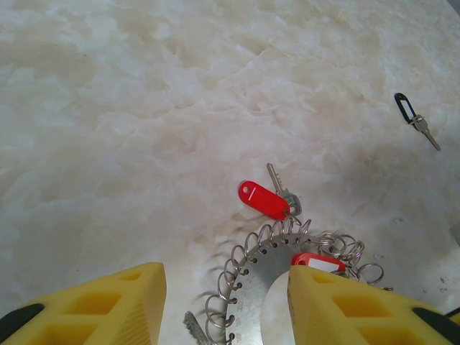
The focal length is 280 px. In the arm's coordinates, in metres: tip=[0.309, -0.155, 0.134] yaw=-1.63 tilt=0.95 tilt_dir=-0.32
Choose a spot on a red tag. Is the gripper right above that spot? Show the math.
Red tag: pixel (254, 195)
Going straight down, the gripper lands at: (168, 294)
Offset right in the image ≈ 0.064 m
Offset up in the image ≈ 0.079 m
Image right, in the arm's axes = (cos(yaw), sin(yaw)) = (cos(-1.63), sin(-1.63)) = (-0.059, -0.998)
Image up, in the arm's axes = (-sin(yaw), cos(yaw)) = (0.998, -0.059)
Move = offset right × image right + offset up × image up = 0.064 × (-0.059, -0.998) + 0.079 × (0.998, -0.059) = (0.075, -0.069) m
Goal = tip + move = (0.309, -0.155) + (0.075, -0.069) = (0.384, -0.224) m
Length of the move = √(0.075² + (-0.069)²) = 0.102 m
Lined up (within 0.02 m)? 0.102 ≥ 0.02, so no
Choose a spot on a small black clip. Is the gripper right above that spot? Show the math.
Small black clip: pixel (399, 97)
Going straight down, the gripper lands at: (168, 294)
Offset right in the image ≈ 0.280 m
Offset up in the image ≈ 0.245 m
Image right, in the arm's axes = (cos(yaw), sin(yaw)) = (cos(-1.63), sin(-1.63)) = (-0.059, -0.998)
Image up, in the arm's axes = (-sin(yaw), cos(yaw)) = (0.998, -0.059)
Move = offset right × image right + offset up × image up = 0.280 × (-0.059, -0.998) + 0.245 × (0.998, -0.059) = (0.228, -0.294) m
Goal = tip + move = (0.309, -0.155) + (0.228, -0.294) = (0.537, -0.449) m
Length of the move = √(0.228² + (-0.294)²) = 0.372 m
Lined up (within 0.02 m)? 0.372 ≥ 0.02, so no
